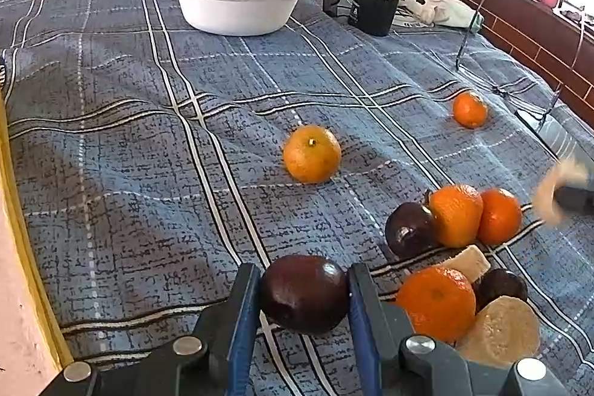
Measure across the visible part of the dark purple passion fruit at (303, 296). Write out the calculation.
True size ≈ 2.5 cm
Opposite edges: (300, 333), (308, 254)
Size in pixels = √((308 - 300)² + (333 - 254)²) = 79 px
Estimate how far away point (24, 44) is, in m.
0.27
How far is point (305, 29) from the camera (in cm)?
39.4
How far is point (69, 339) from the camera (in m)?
0.12
